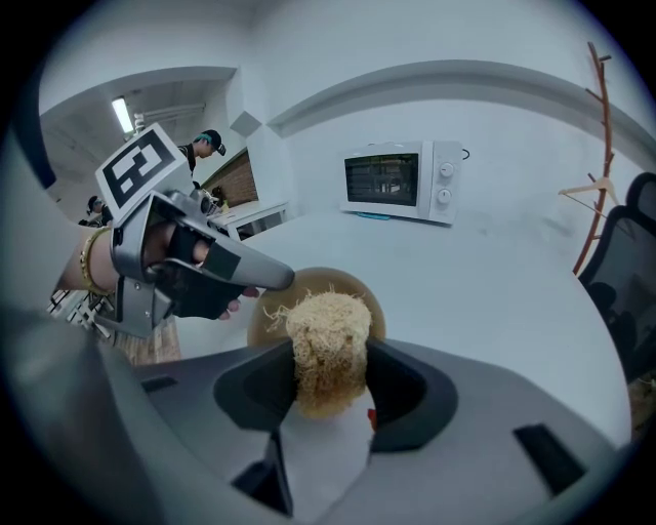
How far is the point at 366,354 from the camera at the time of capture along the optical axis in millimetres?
90

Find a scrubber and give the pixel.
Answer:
(326, 323)

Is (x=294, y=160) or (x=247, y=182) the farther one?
(x=247, y=182)

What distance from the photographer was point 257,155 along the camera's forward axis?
4.166 ft

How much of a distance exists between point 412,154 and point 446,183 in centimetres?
12.8

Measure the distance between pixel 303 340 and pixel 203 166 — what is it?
4.382 meters

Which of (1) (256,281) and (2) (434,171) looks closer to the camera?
(1) (256,281)

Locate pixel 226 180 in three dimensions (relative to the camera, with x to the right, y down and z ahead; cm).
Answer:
(-194.1, -147.5, 233.8)

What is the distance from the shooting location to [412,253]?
31.4 cm

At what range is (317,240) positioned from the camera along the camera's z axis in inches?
17.08

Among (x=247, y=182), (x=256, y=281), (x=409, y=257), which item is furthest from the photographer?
(x=247, y=182)

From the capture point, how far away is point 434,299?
20.0 centimetres

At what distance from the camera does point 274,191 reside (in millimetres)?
1369

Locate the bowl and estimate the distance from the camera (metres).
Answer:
(320, 280), 0.148 metres

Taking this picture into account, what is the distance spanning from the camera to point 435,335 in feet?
0.505

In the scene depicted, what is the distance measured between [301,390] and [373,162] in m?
0.585

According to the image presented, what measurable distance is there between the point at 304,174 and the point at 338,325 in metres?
1.453

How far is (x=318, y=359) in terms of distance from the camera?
0.085 metres

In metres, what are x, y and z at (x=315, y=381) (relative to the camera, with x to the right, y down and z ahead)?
(-0.010, 0.076, 0.083)
